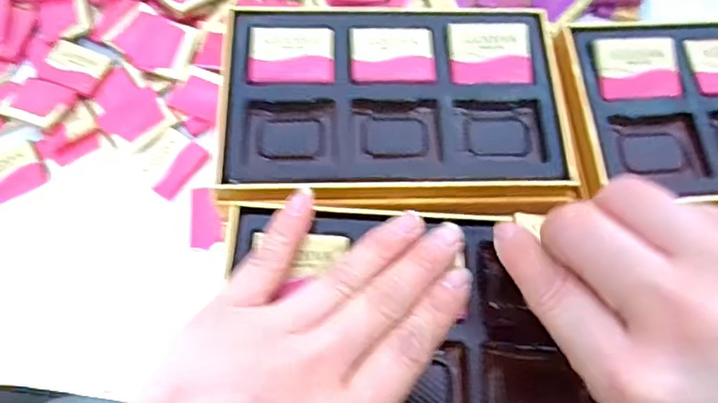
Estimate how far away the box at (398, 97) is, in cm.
26.4
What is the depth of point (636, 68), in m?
0.269
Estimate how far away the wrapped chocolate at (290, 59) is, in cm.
27.1
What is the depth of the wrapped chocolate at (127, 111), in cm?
35.5
